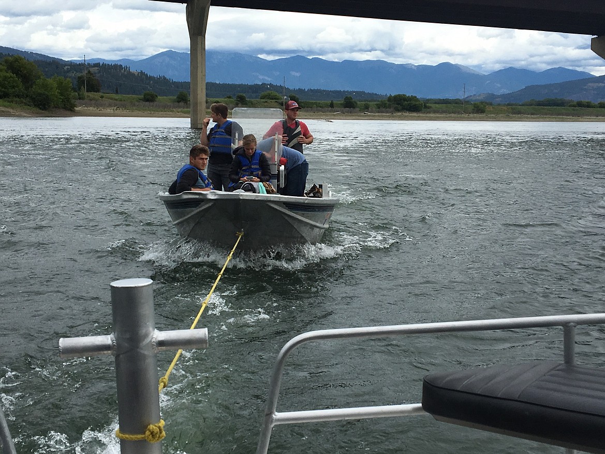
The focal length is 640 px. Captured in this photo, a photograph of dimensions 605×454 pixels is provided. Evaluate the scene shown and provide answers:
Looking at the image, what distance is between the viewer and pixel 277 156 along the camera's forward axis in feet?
34.3

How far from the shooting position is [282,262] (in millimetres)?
10086

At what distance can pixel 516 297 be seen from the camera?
9.01 metres

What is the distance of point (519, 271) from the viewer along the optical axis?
10.5 m

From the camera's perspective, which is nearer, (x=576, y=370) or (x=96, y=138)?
(x=576, y=370)

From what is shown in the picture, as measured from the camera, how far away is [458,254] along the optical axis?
38.3ft

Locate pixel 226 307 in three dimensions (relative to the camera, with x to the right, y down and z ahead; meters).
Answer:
(-0.96, 1.01, 8.06)

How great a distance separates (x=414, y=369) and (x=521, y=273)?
4.78 metres

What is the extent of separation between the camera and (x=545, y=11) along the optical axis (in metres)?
39.5

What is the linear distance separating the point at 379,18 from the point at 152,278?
39.9m

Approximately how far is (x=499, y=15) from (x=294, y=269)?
3865 cm

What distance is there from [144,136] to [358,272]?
38189mm

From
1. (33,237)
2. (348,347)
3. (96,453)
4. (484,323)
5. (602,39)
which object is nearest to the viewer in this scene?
(484,323)

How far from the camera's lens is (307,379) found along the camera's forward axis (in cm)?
595

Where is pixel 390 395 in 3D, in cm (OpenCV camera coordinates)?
(79, 151, 571)

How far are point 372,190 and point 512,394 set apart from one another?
58.0 ft

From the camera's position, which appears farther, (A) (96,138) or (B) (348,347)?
(A) (96,138)

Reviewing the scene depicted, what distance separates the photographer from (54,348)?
21.9 ft

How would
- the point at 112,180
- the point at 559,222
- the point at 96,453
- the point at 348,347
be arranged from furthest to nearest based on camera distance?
the point at 112,180 > the point at 559,222 > the point at 348,347 > the point at 96,453

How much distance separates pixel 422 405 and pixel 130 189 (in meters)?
17.9

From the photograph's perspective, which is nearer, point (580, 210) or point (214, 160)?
point (214, 160)

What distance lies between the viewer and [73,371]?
597 cm

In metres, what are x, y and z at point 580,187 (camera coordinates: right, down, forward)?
(9.61, -1.38, 22.03)
